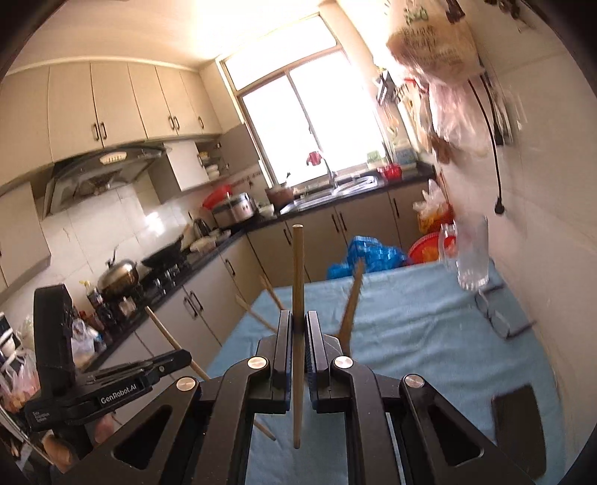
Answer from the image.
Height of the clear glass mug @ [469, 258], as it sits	14.6 centimeters.
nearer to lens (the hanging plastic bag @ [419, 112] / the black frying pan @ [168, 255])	The hanging plastic bag.
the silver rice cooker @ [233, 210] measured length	35.0 centimeters.
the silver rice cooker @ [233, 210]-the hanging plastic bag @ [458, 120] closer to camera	The hanging plastic bag.
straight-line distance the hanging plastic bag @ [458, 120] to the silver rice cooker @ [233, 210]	156.8 centimeters.
